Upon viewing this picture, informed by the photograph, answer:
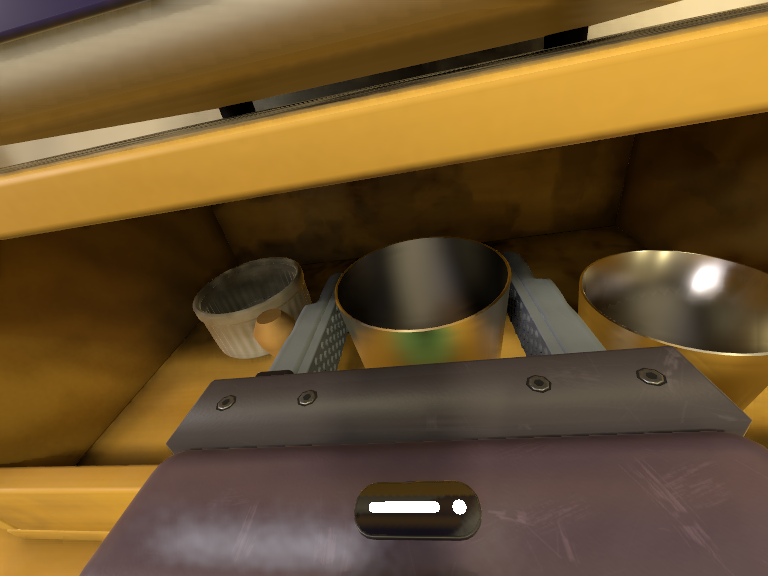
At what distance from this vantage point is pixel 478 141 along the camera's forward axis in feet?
0.165

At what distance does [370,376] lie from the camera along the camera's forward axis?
0.250ft

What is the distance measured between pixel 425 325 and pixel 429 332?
0.087 metres

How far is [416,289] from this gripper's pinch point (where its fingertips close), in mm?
19

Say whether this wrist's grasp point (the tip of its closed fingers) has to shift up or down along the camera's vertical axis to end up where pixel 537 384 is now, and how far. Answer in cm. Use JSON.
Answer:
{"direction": "down", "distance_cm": 2.4}

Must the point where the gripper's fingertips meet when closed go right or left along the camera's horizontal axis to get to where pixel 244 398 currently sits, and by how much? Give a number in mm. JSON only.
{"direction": "left", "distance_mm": 53}

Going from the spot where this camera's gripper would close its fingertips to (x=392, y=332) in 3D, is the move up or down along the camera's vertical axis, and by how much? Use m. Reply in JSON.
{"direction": "down", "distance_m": 0.019}

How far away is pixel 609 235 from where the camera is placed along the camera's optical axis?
316mm

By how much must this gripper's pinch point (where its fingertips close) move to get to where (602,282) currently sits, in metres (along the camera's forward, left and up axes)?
(0.008, -0.097, -0.001)

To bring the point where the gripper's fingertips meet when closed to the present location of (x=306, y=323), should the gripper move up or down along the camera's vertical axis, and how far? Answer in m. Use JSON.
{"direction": "down", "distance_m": 0.018}

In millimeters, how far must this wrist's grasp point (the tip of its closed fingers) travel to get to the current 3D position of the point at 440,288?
20

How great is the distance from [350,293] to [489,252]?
6.7cm

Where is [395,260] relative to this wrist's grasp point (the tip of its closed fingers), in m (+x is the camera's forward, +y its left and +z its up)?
(0.009, 0.013, 0.011)

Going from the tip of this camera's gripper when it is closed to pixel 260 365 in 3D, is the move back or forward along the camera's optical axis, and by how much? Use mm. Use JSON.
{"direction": "forward", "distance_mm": 86}

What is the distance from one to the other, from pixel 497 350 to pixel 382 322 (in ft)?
0.223

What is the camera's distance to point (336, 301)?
0.431 ft

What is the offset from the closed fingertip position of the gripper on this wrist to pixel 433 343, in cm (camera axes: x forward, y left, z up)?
(-5.3, 0.2, -2.3)

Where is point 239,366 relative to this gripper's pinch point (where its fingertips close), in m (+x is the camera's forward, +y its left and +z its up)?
(0.090, 0.133, -0.066)

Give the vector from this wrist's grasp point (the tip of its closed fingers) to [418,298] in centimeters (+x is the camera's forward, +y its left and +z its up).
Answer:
(2.1, -0.1, -1.0)

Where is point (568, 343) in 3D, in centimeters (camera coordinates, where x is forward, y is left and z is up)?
(9.1, -5.2, -1.6)
